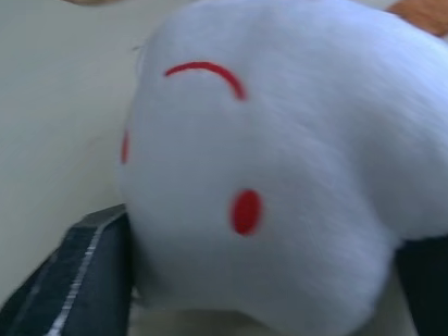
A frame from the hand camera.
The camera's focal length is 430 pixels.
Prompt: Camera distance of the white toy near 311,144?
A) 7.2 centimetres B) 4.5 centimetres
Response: A

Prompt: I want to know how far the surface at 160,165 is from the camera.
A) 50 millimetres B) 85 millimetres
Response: B

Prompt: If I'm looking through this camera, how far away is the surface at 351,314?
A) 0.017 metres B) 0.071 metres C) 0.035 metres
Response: B

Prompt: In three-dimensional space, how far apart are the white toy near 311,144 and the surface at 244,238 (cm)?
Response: 2.0 centimetres.

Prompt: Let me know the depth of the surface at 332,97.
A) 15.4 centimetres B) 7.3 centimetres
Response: B

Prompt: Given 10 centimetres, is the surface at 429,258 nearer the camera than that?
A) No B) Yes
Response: B

